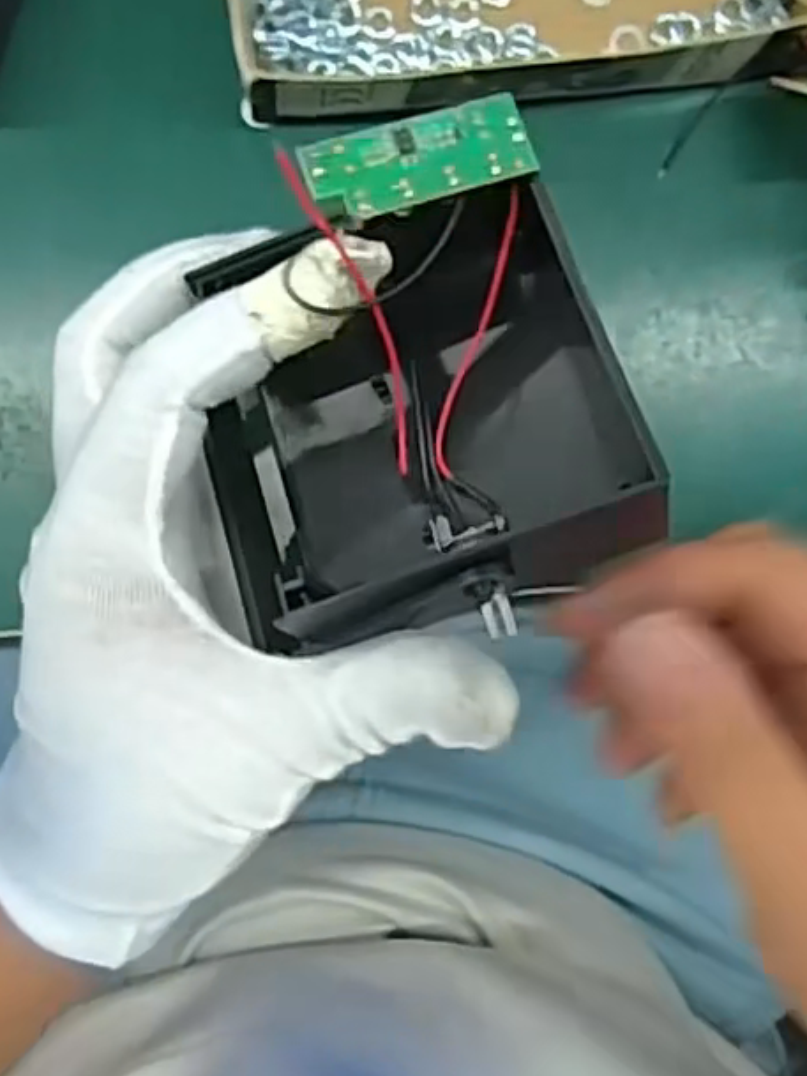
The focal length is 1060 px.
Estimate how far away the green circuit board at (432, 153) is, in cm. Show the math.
Endpoints: (309, 194), (528, 134)
Physical size ≈ 4.6 cm
Apparent size = √((528 - 309)² + (194 - 134)²) = 227 px
Depth = focal length · physical size / apparent size = 1060 · 4.6 / 227 = 21.5 cm
